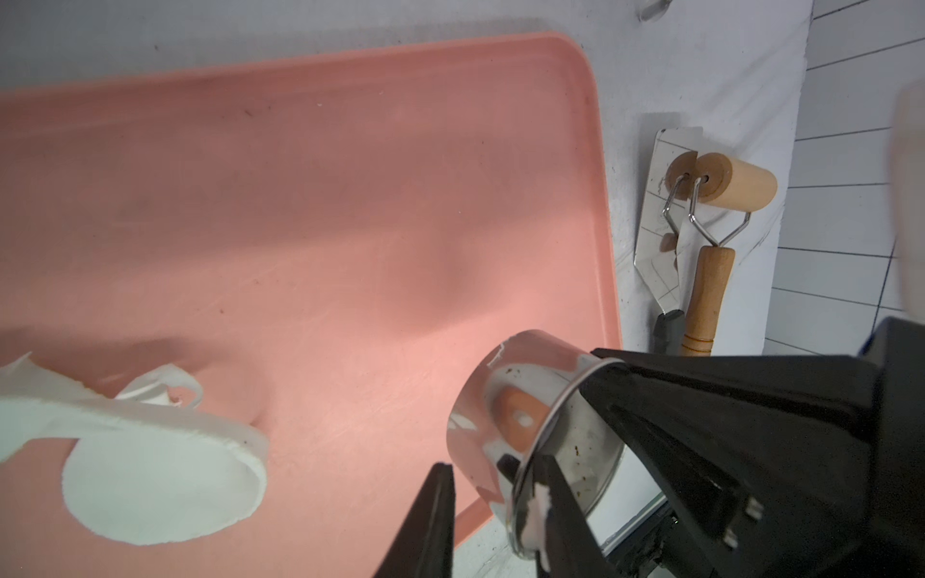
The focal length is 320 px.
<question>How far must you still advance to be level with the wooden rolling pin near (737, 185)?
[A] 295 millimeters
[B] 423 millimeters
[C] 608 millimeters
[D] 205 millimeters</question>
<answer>D</answer>
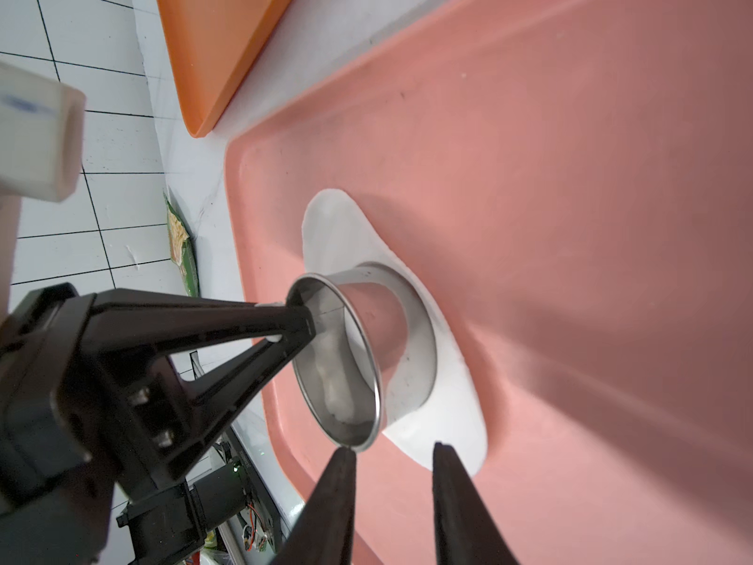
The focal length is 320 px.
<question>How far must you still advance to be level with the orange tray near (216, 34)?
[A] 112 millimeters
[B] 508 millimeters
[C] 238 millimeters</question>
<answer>C</answer>
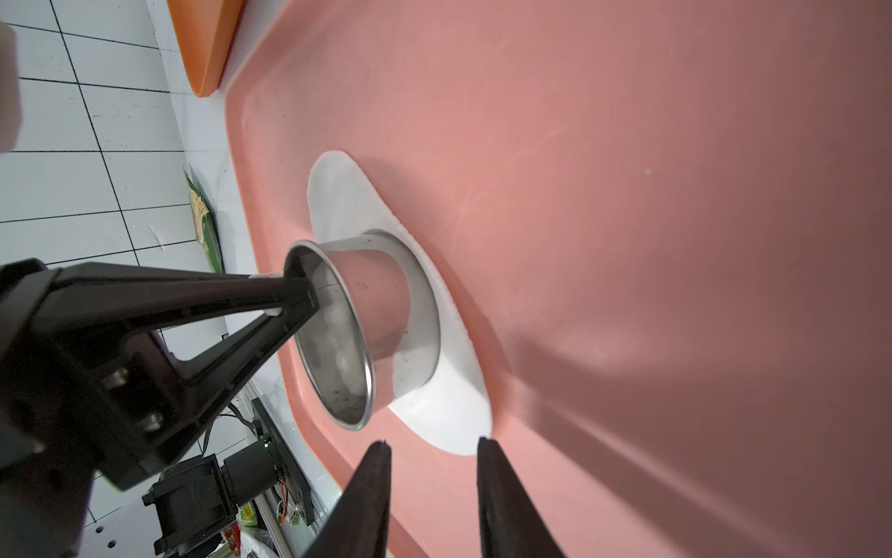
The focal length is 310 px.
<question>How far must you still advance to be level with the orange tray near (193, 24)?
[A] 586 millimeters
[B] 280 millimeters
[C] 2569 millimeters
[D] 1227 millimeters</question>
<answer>B</answer>
